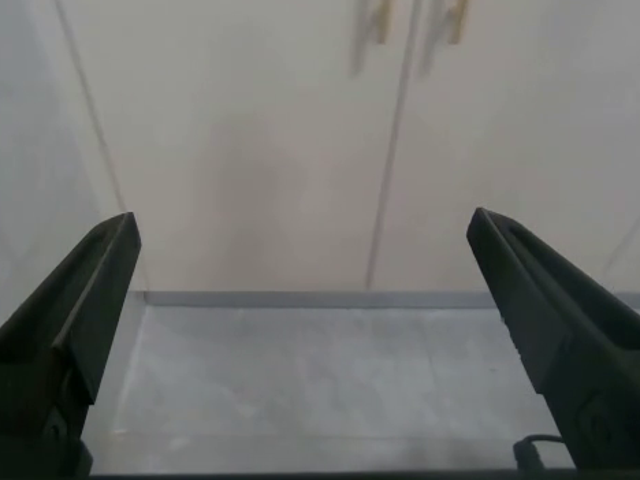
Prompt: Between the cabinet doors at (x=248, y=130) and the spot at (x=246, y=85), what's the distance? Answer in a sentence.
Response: The vector from the cabinet doors at (x=248, y=130) to the spot at (x=246, y=85) has a length of 6.0 centimetres.

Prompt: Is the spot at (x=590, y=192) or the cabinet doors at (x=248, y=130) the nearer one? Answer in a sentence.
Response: The spot at (x=590, y=192) and the cabinet doors at (x=248, y=130) differ in depth, and the closer of them is the cabinet doors at (x=248, y=130).

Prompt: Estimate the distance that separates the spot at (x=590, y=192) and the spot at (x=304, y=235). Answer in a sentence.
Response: The real-world distance between the spot at (x=590, y=192) and the spot at (x=304, y=235) is approximately 43.4 centimetres.

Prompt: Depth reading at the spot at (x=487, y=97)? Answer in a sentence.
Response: From where the picture was taken, the spot at (x=487, y=97) is about 58.1 centimetres away.

